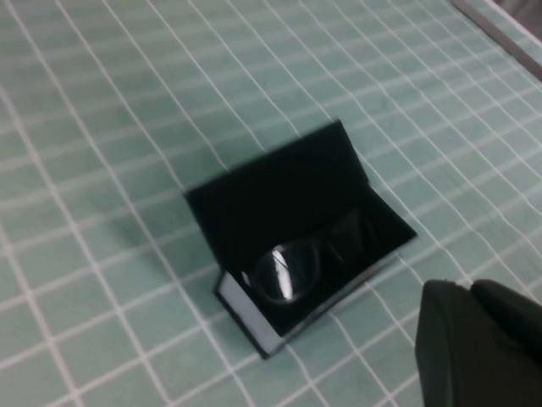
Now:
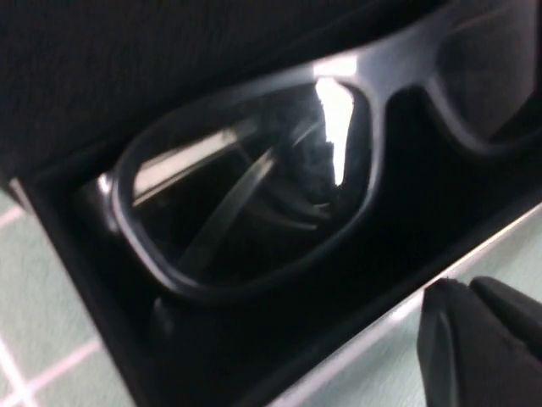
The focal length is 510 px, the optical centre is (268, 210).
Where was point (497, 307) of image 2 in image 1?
on the gripper
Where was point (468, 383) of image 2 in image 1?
on the gripper
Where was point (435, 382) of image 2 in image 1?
on the gripper
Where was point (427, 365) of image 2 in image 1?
on the gripper
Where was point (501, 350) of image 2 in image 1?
on the gripper
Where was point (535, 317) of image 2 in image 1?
on the gripper
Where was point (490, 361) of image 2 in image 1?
on the gripper
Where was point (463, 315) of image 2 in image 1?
on the gripper
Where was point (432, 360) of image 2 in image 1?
on the gripper
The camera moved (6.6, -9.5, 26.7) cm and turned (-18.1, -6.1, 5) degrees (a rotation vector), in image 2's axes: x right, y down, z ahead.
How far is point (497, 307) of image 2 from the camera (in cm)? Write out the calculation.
Same point in image 1: it moves with the camera, so can't triangulate
Depth by eye ≈ 9.7 cm
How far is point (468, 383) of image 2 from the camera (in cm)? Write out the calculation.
Same point in image 1: it moves with the camera, so can't triangulate
Depth by eye ≈ 7.3 cm
